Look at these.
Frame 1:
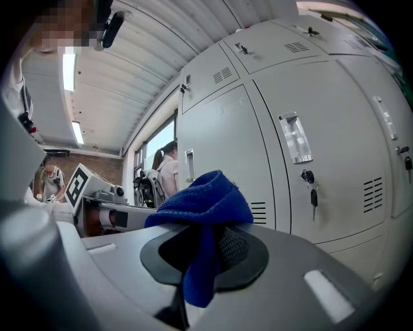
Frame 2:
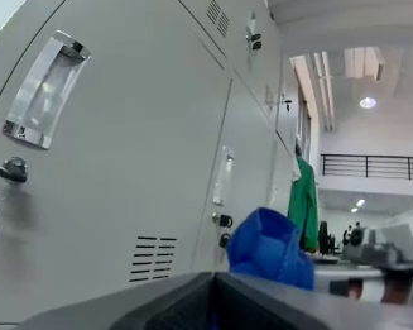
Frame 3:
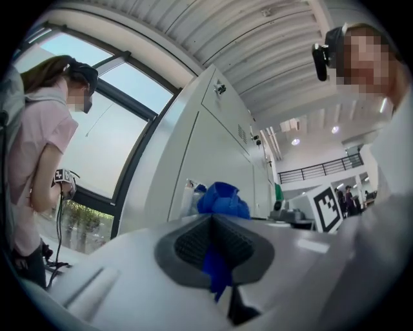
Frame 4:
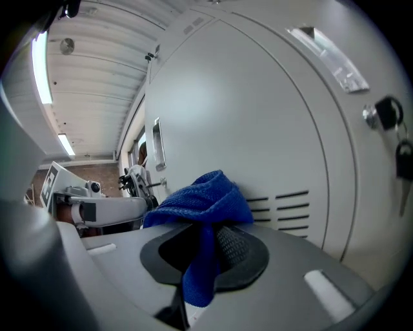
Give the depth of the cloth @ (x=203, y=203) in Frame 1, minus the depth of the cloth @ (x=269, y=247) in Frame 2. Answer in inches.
-1.5 inches

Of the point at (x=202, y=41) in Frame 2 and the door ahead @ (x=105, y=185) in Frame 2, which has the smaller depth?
the door ahead @ (x=105, y=185) in Frame 2

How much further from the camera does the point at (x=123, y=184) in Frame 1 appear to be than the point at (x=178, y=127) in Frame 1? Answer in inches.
114.0 inches

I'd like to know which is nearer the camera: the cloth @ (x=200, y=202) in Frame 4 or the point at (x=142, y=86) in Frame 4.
the cloth @ (x=200, y=202) in Frame 4

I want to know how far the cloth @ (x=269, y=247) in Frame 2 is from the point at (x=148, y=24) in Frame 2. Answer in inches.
11.4 inches

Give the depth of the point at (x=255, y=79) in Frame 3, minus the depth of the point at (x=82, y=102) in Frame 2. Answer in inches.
36.7 inches

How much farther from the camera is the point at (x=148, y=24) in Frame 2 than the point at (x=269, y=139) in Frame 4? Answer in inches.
5.7 inches

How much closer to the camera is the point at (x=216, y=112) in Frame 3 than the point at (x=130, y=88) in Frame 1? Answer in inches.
39.1 inches

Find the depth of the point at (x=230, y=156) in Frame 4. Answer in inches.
3.8 inches

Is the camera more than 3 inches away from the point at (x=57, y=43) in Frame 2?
yes

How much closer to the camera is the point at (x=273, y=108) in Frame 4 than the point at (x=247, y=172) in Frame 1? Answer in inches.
5.5 inches

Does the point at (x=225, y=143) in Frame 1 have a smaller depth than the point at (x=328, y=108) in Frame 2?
yes

